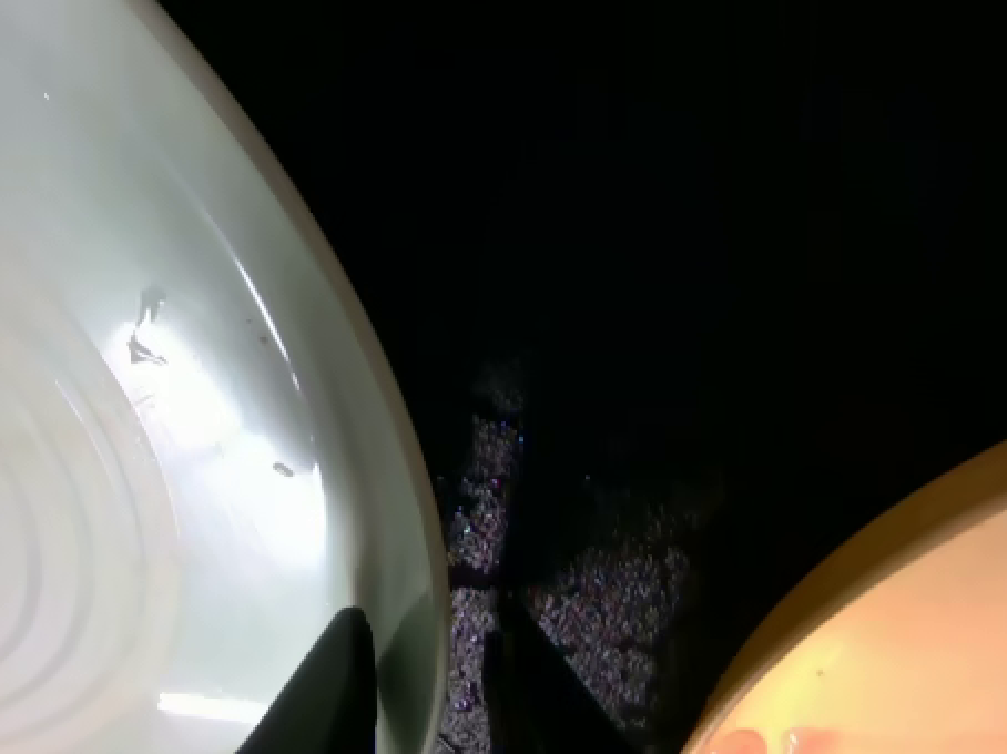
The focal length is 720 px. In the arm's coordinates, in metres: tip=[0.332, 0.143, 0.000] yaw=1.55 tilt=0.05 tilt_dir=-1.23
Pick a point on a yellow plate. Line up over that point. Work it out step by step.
Yellow plate: pixel (972, 622)
Where the gripper would land: (409, 660)
Offset right in the image ≈ 0.072 m
Offset up in the image ≈ 0.006 m
Image right, in the arm's axes = (cos(yaw), sin(yaw)) = (cos(1.55), sin(1.55)) = (0.021, 1.000)
Image up, in the arm's axes = (-sin(yaw), cos(yaw)) = (-1.000, 0.021)
Move = offset right × image right + offset up × image up = 0.072 × (0.021, 1.000) + 0.006 × (-1.000, 0.021) = (-0.004, 0.072) m
New position = tip + move = (0.332, 0.143) + (-0.004, 0.072) = (0.328, 0.215) m
Length of the move = √((-0.004)² + 0.072²) = 0.072 m
Lined up before the move (within 0.02 m)? 0.072 ≥ 0.02, so no
